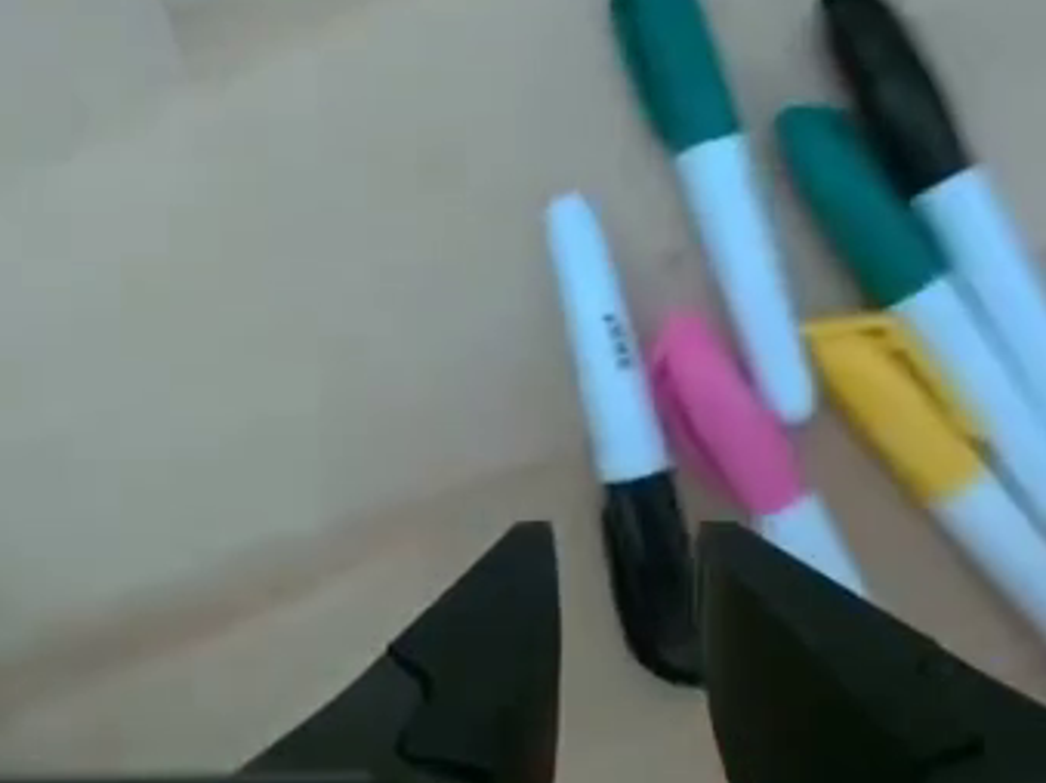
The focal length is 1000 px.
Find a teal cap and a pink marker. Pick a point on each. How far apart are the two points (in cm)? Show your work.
Teal cap: at (655, 4), depth ≈ 18.7 cm
Pink marker: at (723, 430), depth ≈ 18.9 cm
Difference across the image ≈ 8.1 cm
Depth difference = 18.9 − 18.7 = 0.2 cm
Total distance = √(difference across the image² + depth difference²) = √(8.1² + 0.2²) = 8.1 cm
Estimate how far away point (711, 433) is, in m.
0.189
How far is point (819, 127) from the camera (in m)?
0.183
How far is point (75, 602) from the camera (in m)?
0.203
